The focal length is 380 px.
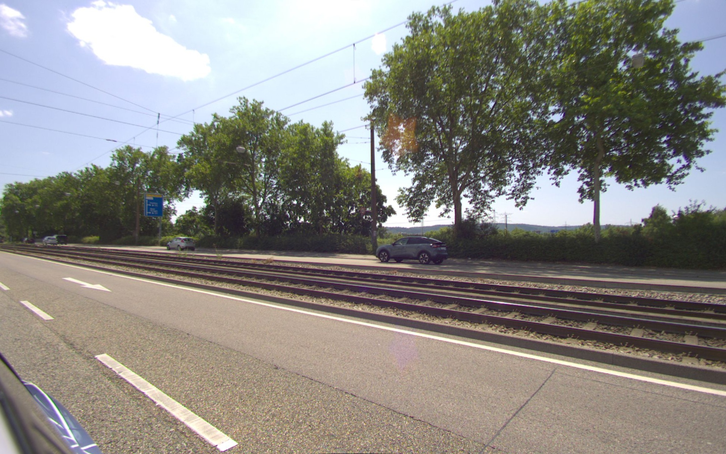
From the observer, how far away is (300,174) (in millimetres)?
37649

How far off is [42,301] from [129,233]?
70.2 metres

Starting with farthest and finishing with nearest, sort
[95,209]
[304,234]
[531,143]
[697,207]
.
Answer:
1. [95,209]
2. [304,234]
3. [531,143]
4. [697,207]

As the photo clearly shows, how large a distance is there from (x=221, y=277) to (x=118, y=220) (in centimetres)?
6889

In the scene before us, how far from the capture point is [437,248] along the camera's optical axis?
791 inches

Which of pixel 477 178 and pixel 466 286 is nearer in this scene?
pixel 466 286

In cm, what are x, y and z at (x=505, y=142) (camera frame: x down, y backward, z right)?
(-518, -2408, 945)

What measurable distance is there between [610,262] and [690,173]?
276 inches

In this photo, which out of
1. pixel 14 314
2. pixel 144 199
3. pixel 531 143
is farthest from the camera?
pixel 144 199

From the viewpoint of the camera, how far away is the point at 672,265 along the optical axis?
19.4m

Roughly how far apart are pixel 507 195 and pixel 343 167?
55.5ft

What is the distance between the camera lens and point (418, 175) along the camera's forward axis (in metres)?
31.3

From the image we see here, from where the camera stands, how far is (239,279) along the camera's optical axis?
46.4 feet

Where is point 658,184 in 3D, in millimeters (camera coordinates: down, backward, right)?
(-2278, -21424, 17084)

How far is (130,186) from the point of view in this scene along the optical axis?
234ft

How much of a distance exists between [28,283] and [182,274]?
458 cm

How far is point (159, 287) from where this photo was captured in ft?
36.7

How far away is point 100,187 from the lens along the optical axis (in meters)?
60.6

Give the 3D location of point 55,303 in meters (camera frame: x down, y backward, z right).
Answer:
(1.67, -8.36, -6.70)

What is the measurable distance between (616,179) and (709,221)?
709 centimetres

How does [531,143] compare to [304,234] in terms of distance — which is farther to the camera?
[304,234]

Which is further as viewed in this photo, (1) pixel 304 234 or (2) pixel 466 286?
(1) pixel 304 234

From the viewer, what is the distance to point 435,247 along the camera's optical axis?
20.2 m
